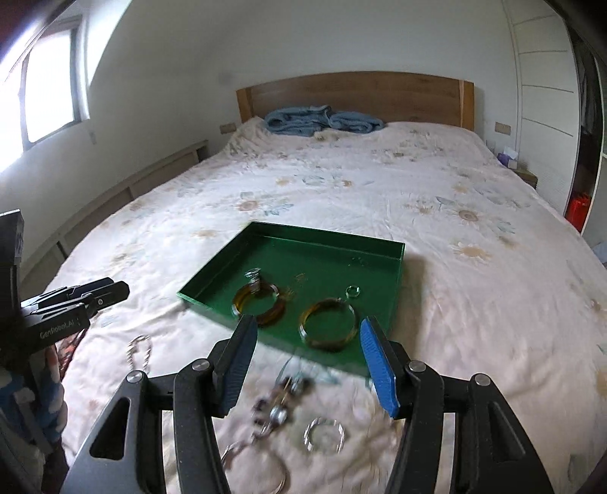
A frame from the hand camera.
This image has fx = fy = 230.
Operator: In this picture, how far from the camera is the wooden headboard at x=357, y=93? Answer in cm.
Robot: 135 cm.
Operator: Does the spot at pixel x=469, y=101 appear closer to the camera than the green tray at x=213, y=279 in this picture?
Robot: No.
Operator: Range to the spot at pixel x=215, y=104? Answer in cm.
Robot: 165 cm.
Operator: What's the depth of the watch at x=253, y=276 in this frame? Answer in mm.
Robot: 356 mm.
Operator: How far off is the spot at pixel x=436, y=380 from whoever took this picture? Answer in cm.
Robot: 7 cm.
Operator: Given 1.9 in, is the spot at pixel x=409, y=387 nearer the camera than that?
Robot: No.
